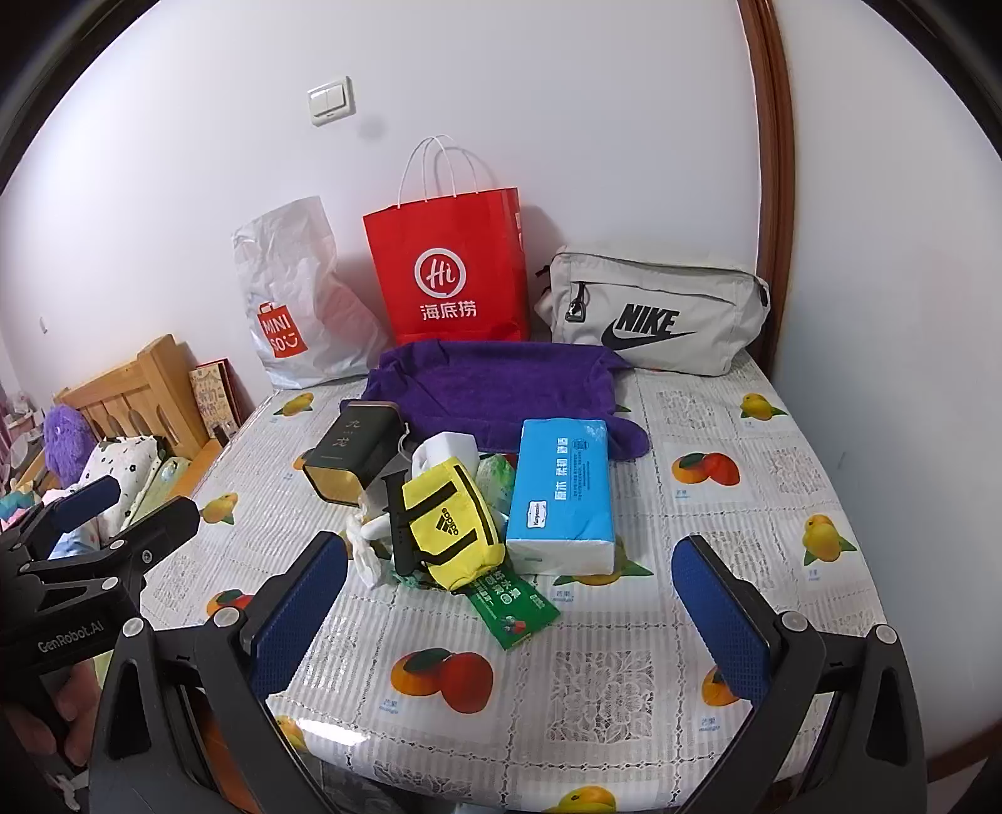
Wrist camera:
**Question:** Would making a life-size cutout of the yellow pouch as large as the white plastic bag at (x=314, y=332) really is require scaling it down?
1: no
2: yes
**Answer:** 1

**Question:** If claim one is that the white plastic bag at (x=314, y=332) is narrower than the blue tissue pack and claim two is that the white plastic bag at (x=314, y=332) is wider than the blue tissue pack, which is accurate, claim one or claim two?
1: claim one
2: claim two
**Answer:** 2

